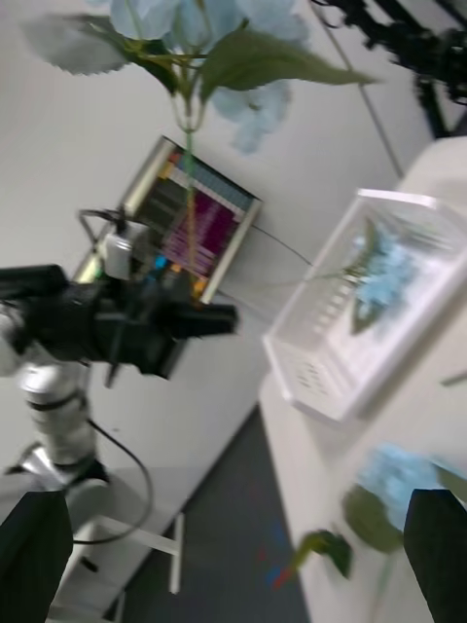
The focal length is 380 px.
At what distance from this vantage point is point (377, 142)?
2137mm

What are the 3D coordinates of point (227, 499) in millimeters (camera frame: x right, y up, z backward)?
(-9, -1255, -2554)

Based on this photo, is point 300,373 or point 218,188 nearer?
point 300,373

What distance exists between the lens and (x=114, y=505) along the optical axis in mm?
3051

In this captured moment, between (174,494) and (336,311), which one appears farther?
(174,494)

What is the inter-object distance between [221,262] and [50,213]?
1000mm

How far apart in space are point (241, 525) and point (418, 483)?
7.098ft

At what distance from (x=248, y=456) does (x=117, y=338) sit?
243.1 centimetres

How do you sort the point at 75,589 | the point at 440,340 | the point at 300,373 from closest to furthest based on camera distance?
1. the point at 440,340
2. the point at 300,373
3. the point at 75,589

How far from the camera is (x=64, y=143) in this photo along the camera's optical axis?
6.684ft

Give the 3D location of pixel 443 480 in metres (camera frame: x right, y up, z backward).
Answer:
(0.168, -0.132, -0.297)

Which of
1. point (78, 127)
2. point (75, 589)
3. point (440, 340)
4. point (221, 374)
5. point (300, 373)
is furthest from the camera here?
point (75, 589)

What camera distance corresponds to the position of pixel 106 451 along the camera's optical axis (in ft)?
9.223

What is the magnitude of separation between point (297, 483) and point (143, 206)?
1735mm

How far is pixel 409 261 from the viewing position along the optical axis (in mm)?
680

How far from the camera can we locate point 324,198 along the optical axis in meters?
2.243

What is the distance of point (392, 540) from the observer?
45.8 cm

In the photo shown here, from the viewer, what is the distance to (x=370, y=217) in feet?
2.449

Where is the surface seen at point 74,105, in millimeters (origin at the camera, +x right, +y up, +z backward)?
(-806, 1084, -1981)

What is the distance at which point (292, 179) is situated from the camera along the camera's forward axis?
219.3 centimetres

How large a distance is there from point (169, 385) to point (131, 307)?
2.359m

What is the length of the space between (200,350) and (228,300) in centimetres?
39.5

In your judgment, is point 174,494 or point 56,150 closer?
point 56,150
